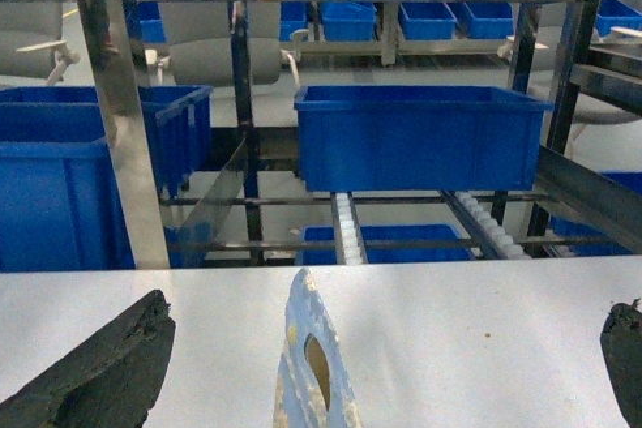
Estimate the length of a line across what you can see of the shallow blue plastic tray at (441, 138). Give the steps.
True size: about 43.7 cm
Edge pixels: (299, 138), (538, 138)
Apparent size = 538 - 299 = 239 px
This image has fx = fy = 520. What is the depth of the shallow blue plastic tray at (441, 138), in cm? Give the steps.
Depth = focal length * true size / apparent size = 520 * 43.7 / 239 = 95.1 cm
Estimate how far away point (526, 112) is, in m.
0.94
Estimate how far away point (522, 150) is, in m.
0.97
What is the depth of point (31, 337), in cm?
48.1
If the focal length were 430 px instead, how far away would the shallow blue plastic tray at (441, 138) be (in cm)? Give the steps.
Depth = focal length * true size / apparent size = 430 * 43.7 / 239 = 78.6 cm
